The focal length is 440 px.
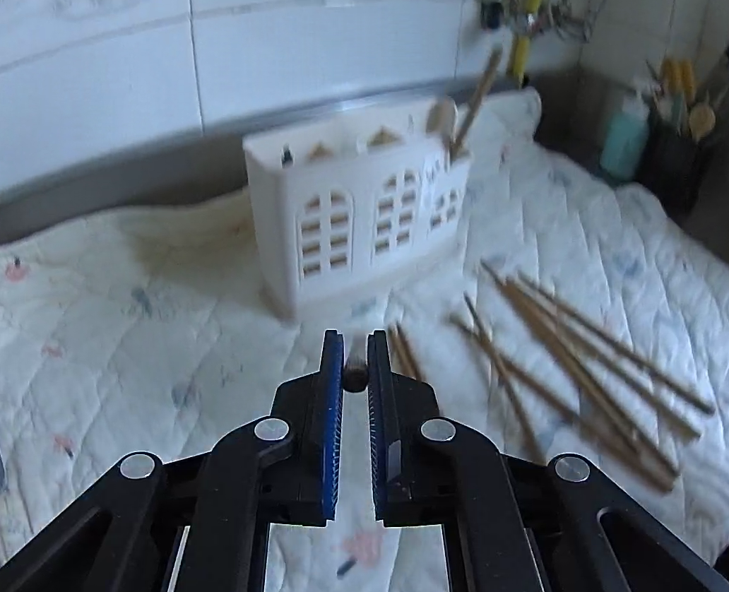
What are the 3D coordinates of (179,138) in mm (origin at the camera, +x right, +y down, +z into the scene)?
(-172, -141, 357)

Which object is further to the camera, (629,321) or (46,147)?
(629,321)

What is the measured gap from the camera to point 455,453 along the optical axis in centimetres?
7.6

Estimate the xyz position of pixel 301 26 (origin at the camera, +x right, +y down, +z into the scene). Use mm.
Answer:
(-61, -258, 360)

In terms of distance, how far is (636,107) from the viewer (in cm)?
52.2

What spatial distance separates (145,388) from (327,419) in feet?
0.87

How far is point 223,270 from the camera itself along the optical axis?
0.39 metres

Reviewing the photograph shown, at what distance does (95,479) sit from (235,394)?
0.12m

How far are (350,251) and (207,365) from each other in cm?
14.3

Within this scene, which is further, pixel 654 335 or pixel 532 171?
pixel 532 171

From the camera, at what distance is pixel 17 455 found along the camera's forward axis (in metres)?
0.23

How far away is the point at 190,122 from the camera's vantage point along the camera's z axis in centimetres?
36.2

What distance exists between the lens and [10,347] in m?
0.30

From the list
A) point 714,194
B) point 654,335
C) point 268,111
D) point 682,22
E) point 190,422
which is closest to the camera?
point 190,422

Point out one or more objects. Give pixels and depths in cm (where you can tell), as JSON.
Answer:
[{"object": "wooden chopstick", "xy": [354, 376]}, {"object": "holder", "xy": [354, 222], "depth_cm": 31.5}, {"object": "quilted mat", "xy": [128, 335], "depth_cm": 32.9}]

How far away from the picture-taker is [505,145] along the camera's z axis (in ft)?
1.93

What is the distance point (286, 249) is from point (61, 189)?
0.706 feet

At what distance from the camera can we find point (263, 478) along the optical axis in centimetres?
7.2
